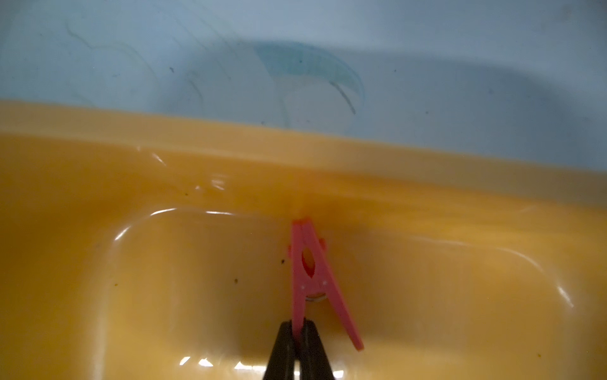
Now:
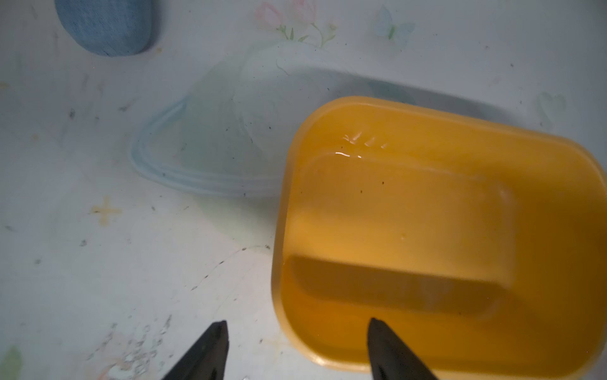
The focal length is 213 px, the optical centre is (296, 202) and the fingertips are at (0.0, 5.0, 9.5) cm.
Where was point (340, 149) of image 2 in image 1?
[187, 198]
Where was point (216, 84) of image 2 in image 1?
out of view
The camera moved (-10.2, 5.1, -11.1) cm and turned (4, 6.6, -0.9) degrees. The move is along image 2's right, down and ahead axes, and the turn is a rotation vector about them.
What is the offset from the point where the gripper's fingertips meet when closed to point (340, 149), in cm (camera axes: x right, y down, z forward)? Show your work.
In image 1: (187, 198)
Lens distortion: small
With the camera's turn undone = (187, 198) rotated by (-4, -6.6, 0.9) degrees = (154, 211)
Disparity in x = 154 - 340 = -186 px
Pixels from centre = 154 - 296 = -142 px
Depth = (focal length * move right - pixels from centre * move ahead) / disparity = (213 * (-10.2) - (-142) * (-11.1)) / (-186) = (-2172.6 - 1576.2) / (-186) = -3748.8 / (-186) = 20.2 cm
Right of the camera: about 4.2 cm
Down from the camera: about -4.7 cm
From the fingertips = (right, down, depth) - fingertips = (4.2, -4.7, 20.2) - (0.0, 5.0, 9.5) = (4.2, -9.7, 10.7) cm
If I closed now, would that point be between the fingertips? no
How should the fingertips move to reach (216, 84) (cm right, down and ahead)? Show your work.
In image 1: out of view, so can't triangulate
Depth: about 19.8 cm
Right of the camera: about -7.5 cm
Down from the camera: about -10.3 cm
From the fingertips = (right, down, depth) - fingertips = (-7.5, -10.3, 19.8) - (0.0, 5.0, 9.5) = (-7.5, -15.3, 10.3) cm
If I closed now, would that point be between the fingertips? no
